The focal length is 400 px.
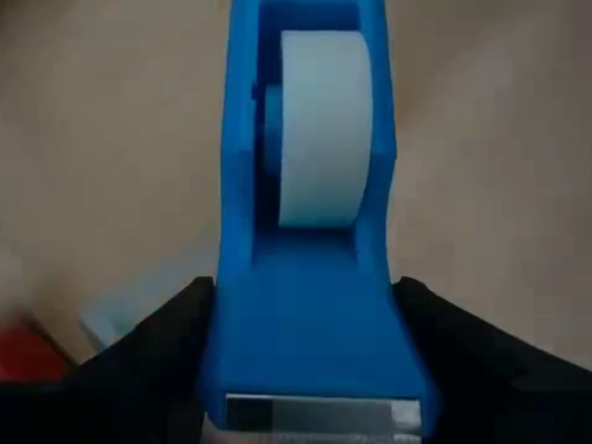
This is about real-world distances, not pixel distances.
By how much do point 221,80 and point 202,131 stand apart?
0.039m

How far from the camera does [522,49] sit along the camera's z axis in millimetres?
301

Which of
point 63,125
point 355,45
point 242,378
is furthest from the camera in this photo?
point 63,125

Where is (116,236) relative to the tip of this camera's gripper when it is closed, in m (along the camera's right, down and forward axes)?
(-0.128, -0.010, 0.162)

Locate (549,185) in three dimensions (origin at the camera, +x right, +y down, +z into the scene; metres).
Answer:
(0.179, -0.026, 0.299)

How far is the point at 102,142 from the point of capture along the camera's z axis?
0.274 meters

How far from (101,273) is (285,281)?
0.222 meters

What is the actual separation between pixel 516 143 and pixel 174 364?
11.90 inches

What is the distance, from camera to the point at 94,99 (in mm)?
275

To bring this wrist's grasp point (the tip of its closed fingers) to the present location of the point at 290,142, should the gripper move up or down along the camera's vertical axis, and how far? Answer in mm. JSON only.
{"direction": "up", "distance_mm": 37}

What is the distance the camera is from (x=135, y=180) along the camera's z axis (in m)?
0.275

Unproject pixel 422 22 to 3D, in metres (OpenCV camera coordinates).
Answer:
(0.090, -0.143, 0.296)

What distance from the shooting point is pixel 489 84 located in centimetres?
29.8

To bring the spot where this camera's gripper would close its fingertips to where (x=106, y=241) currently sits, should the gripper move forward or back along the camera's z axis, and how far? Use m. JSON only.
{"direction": "forward", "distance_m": 0.162}

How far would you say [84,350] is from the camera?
267mm

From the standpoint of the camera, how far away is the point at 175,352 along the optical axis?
2.64 inches

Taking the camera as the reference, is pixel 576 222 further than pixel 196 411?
Yes

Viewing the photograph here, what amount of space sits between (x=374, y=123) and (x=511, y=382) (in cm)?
6.0

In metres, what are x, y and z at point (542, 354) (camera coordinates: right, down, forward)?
(0.040, 0.022, 0.068)

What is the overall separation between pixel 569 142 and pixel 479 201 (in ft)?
0.257

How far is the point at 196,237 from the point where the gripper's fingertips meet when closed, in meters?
0.181

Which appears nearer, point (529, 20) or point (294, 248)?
point (294, 248)

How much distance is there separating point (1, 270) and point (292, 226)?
0.266 m

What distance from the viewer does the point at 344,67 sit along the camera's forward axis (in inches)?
3.54

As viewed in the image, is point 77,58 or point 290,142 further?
point 77,58

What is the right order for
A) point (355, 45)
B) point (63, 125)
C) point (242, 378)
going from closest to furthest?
point (242, 378) < point (355, 45) < point (63, 125)

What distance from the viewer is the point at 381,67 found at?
4.07 inches
